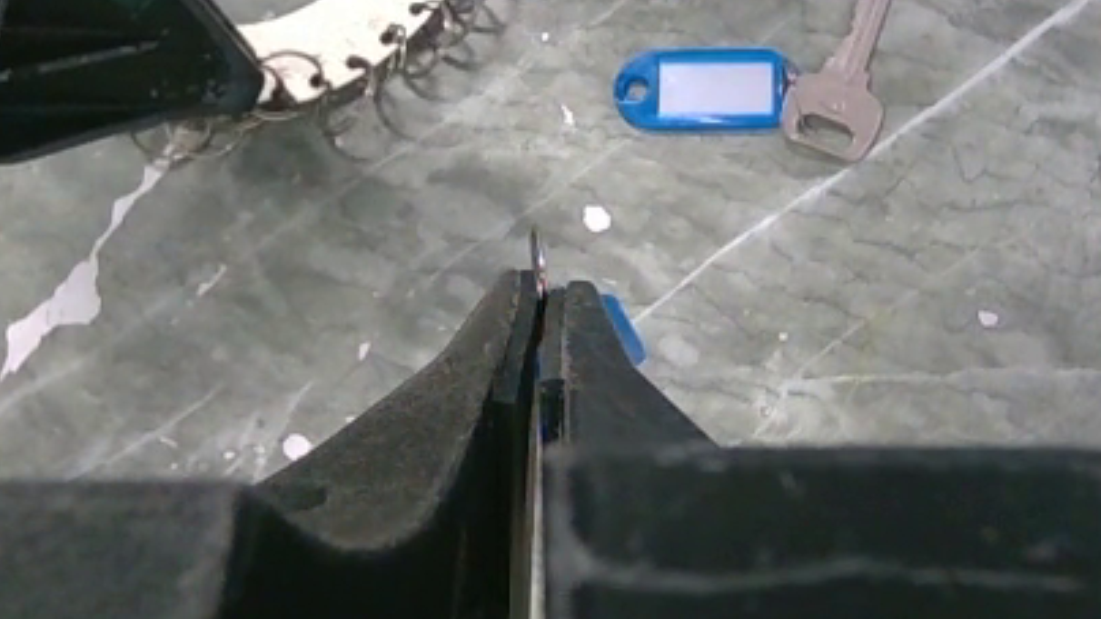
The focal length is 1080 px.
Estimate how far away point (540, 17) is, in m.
0.298
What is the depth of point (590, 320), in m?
0.122
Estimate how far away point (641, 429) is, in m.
0.089
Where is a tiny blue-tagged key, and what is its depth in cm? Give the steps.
Position in the image: (699, 88)
Edges: (614, 89), (786, 89)
Size in pixels = 786 − 614 = 172 px
Real size ≈ 4.5 cm
Depth = focal length × real size / size in pixels = 1080 × 4.5 / 172 = 28.3 cm
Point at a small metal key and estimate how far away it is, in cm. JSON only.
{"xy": [832, 115], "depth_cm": 27.2}
